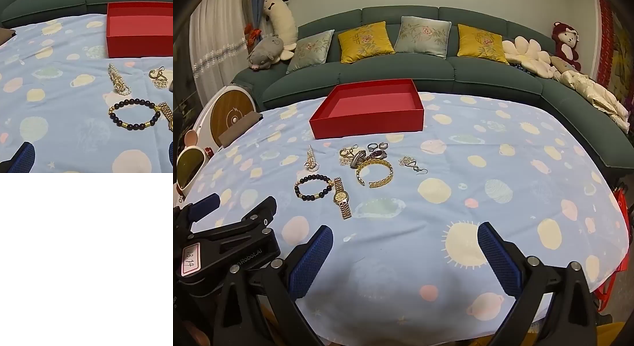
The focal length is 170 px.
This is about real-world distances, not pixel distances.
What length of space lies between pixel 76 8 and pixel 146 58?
84.7 centimetres

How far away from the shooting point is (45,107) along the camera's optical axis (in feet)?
0.882

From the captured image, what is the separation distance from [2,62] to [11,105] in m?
0.188

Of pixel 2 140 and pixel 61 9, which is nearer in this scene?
pixel 2 140

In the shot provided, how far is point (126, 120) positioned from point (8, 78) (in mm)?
280

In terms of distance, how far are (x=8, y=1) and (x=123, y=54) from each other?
1335 millimetres

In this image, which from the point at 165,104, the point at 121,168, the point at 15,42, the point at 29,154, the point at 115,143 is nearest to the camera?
the point at 29,154

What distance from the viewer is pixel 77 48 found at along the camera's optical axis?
0.388m

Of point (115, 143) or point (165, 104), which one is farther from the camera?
point (165, 104)

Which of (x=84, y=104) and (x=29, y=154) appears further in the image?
(x=84, y=104)

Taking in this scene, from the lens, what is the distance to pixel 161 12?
1.492 ft

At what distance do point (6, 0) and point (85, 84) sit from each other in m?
1.339

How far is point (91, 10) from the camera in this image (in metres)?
1.007

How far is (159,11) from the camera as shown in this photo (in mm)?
453

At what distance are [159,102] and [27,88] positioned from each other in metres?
0.241

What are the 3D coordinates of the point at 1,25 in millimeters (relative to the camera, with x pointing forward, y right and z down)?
(1195, -719, -512)

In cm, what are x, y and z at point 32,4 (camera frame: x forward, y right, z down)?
(106.0, -40.2, -59.3)

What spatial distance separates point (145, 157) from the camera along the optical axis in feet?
0.585

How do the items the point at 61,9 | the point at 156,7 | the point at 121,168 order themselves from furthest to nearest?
the point at 61,9 > the point at 156,7 > the point at 121,168

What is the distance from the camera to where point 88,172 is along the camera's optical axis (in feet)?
0.592

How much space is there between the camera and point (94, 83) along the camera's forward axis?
289 millimetres

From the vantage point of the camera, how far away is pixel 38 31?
505 millimetres

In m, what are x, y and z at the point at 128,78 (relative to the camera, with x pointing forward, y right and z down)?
(0.284, 0.073, -0.015)
